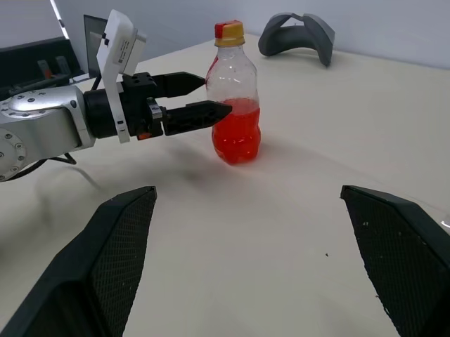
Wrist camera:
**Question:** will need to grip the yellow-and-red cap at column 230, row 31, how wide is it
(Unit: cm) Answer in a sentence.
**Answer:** To fit around the yellow-and-red cap at column 230, row 31, the fingers should spread 2.8 cm.

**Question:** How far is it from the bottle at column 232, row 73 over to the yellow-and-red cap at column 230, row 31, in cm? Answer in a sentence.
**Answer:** As the crow flies, the bottle at column 232, row 73 to the yellow-and-red cap at column 230, row 31 is 3.9 cm.

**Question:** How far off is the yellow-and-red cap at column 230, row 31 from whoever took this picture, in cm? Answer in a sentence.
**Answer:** From the lens, the yellow-and-red cap at column 230, row 31 is about 26.7 cm away.

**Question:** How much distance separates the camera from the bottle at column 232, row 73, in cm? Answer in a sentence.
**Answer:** Measured from the camera, the bottle at column 232, row 73 is 28.3 cm away.

